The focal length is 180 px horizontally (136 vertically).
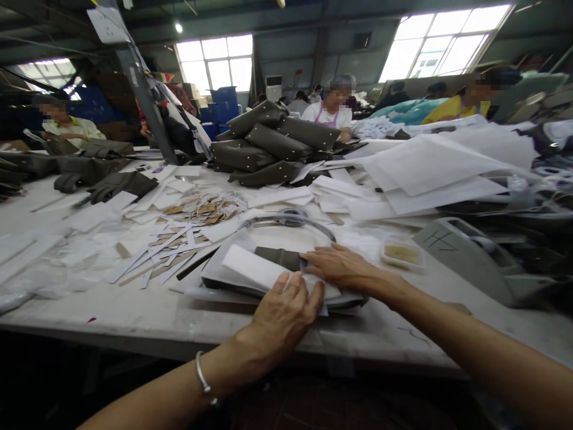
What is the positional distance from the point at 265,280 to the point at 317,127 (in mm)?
786

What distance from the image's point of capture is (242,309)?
0.360m

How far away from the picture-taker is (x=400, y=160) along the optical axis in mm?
621

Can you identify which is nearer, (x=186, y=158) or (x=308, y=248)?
(x=308, y=248)

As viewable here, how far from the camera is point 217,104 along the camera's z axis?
11.758 feet

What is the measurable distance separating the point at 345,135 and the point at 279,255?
5.022 ft

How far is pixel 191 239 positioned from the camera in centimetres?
49.5

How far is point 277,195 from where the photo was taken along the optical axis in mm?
703

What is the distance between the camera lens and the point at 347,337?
1.139ft

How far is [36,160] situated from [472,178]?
2.029 meters

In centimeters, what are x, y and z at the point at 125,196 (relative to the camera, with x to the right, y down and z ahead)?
(-61.1, -8.9, 58.8)

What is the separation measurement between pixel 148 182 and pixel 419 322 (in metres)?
0.908

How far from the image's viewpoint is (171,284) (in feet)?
1.270

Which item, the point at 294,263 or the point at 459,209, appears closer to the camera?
the point at 294,263

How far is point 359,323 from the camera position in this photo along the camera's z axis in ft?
1.196

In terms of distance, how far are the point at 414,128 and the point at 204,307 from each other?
1.353 metres

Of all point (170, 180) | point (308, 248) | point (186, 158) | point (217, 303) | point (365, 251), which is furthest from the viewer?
point (186, 158)

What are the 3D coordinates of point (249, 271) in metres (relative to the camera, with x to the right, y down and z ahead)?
(-0.067, 0.132, 0.322)

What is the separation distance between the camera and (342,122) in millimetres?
1503

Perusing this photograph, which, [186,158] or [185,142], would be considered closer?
[185,142]

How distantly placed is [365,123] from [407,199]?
4.118 feet

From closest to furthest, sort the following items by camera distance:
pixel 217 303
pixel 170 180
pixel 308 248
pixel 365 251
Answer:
pixel 217 303, pixel 308 248, pixel 365 251, pixel 170 180

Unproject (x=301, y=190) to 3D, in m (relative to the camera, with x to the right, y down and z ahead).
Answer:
(0.050, -0.119, 0.700)
